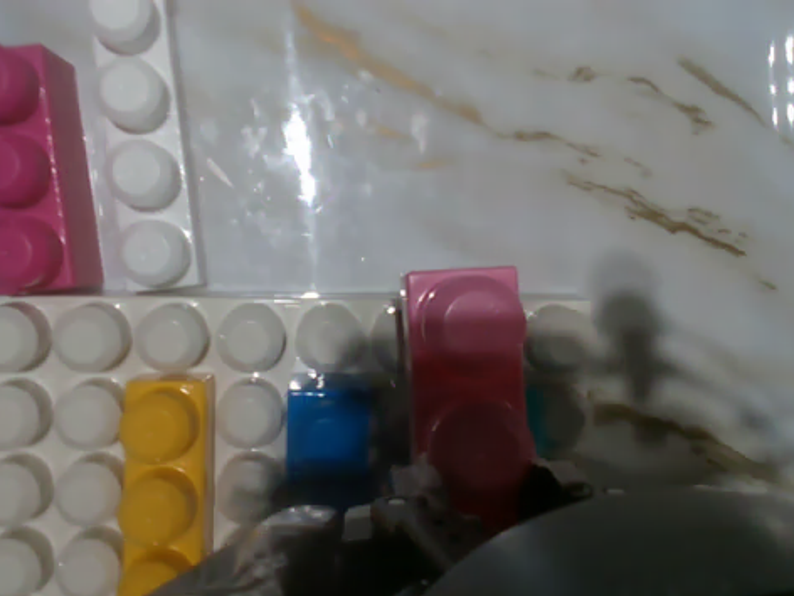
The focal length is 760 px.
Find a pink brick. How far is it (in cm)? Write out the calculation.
Position in the image: (15, 83)
Edges: (9, 48), (43, 290)
Size in pixels = sqrt((43 - 9)^2 + (290 - 48)^2) = 244 px
True size ≈ 8.9 cm
Distance from the camera = focal length * true size / size in pixels = 760 * 8.9 / 244 = 27.7 cm
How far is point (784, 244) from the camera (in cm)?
34.6
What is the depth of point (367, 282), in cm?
34.0
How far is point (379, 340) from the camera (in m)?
0.310
